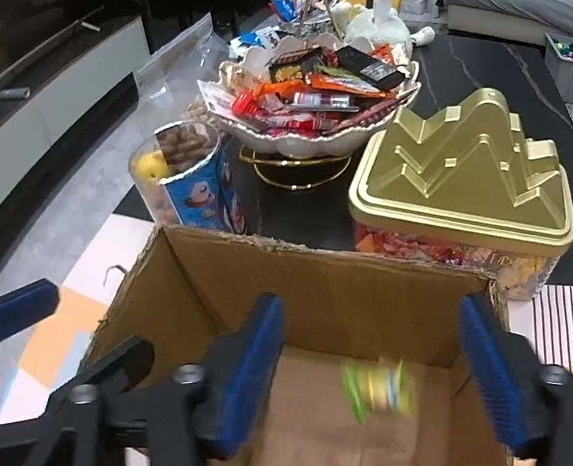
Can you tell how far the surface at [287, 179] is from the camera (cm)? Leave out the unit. 50.3
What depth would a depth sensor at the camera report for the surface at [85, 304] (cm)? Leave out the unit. 42.0
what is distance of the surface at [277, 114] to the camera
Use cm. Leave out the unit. 43.0
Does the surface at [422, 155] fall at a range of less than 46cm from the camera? yep
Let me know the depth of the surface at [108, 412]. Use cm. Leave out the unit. 8.1
